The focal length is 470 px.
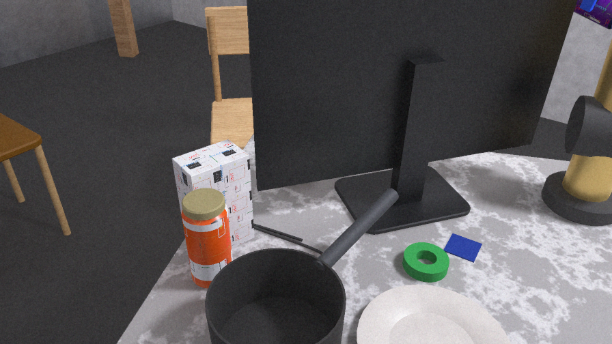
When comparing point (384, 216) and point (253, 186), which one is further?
point (253, 186)

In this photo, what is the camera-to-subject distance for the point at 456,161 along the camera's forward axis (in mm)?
1013

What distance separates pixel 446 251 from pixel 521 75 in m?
0.338

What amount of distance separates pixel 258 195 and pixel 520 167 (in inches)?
21.96

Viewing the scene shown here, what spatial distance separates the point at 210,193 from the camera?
0.656 metres

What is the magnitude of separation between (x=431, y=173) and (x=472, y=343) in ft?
1.324

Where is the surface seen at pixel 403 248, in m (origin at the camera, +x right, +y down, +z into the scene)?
(0.162, 0.127, 0.782)

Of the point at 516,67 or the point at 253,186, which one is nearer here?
the point at 516,67

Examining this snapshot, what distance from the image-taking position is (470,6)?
719mm

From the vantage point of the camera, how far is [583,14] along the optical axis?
1062 millimetres

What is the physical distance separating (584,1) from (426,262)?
2.355 ft

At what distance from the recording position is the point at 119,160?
2.473m

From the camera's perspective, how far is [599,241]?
802 mm

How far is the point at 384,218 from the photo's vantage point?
2.725 ft

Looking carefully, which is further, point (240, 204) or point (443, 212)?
point (443, 212)

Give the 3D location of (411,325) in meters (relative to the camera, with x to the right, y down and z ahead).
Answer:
(0.145, 0.212, 0.646)

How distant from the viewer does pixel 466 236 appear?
809 millimetres
